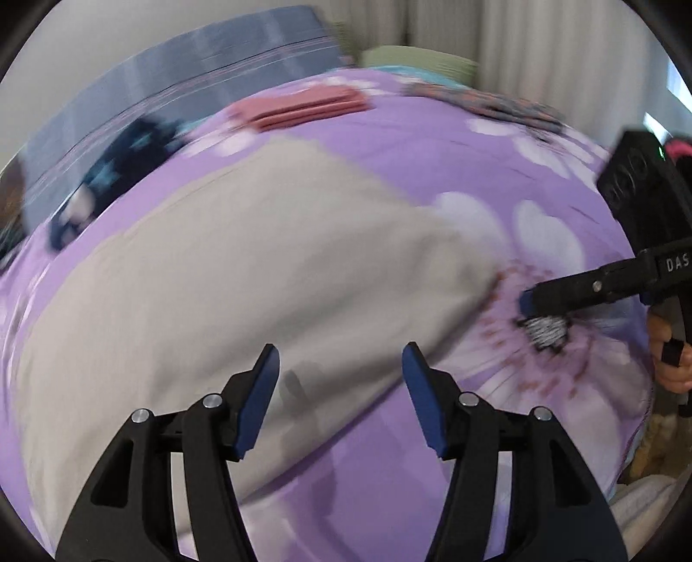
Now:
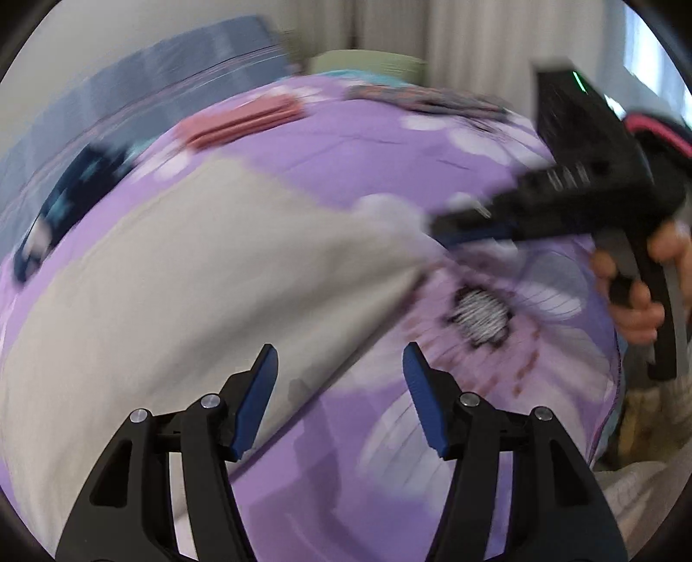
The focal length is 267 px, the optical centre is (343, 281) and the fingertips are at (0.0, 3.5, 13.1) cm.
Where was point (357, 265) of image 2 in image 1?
[440, 261]
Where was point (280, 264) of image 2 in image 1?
[355, 253]
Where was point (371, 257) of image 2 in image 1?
[453, 254]
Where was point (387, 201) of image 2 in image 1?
[465, 201]
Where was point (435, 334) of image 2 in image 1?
[506, 335]
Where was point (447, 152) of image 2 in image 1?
[515, 160]
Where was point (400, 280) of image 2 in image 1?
[479, 279]
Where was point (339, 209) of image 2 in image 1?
[419, 203]
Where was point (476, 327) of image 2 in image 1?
[541, 332]
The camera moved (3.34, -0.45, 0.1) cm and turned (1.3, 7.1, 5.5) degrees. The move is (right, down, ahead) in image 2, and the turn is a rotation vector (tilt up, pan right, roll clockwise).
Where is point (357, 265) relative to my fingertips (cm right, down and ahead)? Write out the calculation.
Match in image 1: (440, 261)
Lens distortion: too large to triangulate
Depth ≈ 17.7 cm
Right of the camera = (x - centre x) · depth / focal length = (357 - 343) · 17.7 / 267 = 0.9 cm
Down from the camera = (y - centre y) · depth / focal length = (265 - 281) · 17.7 / 267 = -1.1 cm
Offset = (right, down, depth) - fingertips = (0.9, -1.1, 17.7) - (0.0, 3.5, 13.1) = (0.9, -4.6, 4.6) cm
Between the fingers? no
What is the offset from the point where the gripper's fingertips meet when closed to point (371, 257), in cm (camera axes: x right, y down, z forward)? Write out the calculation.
Match in image 1: (453, 254)
Lens distortion: too large to triangulate
Depth ≈ 18.1 cm
Right of the camera = (x - centre x) · depth / focal length = (371 - 343) · 18.1 / 267 = 1.9 cm
Down from the camera = (y - centre y) · depth / focal length = (257 - 281) · 18.1 / 267 = -1.6 cm
Offset = (right, down, depth) - fingertips = (1.9, -1.6, 18.1) - (0.0, 3.5, 13.1) = (1.9, -5.1, 5.0) cm
Between the fingers? no
